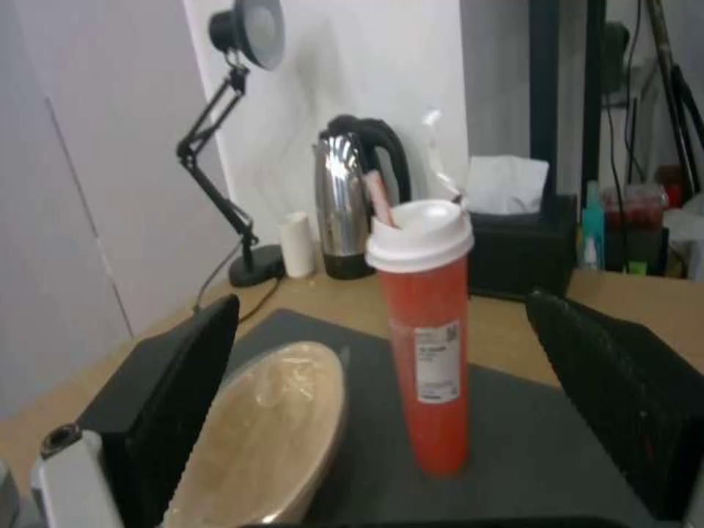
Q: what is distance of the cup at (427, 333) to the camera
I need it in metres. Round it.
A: approximately 0.29 meters
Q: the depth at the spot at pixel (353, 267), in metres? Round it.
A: approximately 0.73 meters
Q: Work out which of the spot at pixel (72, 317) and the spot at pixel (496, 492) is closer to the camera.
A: the spot at pixel (496, 492)
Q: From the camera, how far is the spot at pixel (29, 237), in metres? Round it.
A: approximately 0.96 meters
